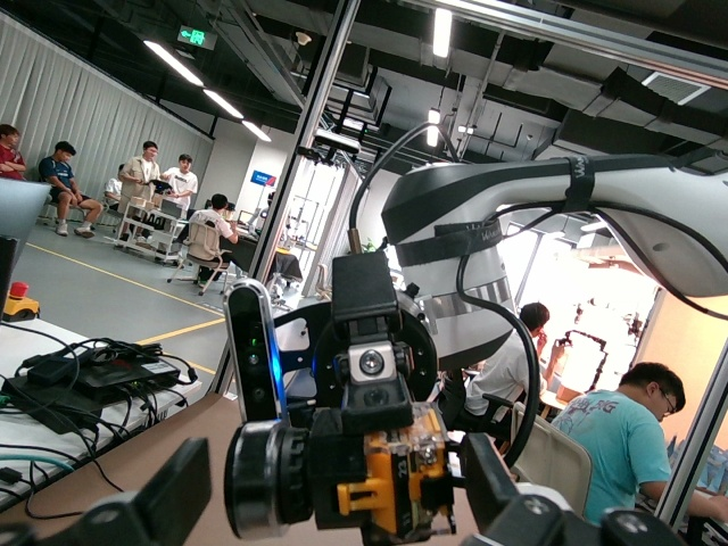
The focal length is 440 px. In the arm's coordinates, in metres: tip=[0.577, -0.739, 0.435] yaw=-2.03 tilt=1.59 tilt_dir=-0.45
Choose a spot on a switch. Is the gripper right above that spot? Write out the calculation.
Switch: at (393, 484)
Where the gripper would land: (339, 444)
Offset right in the picture ≈ 0.020 m
Offset up in the picture ≈ -0.019 m
Picture right, in the arm's axes = (cos(yaw), sin(yaw)) = (cos(-2.03), sin(-2.03)) = (-0.443, -0.896)
Picture up, in the arm's axes = (-sin(yaw), cos(yaw)) = (0.896, -0.443)
Move = offset right × picture right + offset up × picture up = 0.020 × (-0.443, -0.896) + (-0.019) × (0.896, -0.443) = (-0.026, -0.010) m
New position = tip + move = (0.577, -0.739) + (-0.026, -0.010) = (0.551, -0.749) m
Distance to move = √((-0.026)² + (-0.010)²) = 0.028 m
Lined up (within 0.02 m)? 0.028 ≥ 0.02, so no
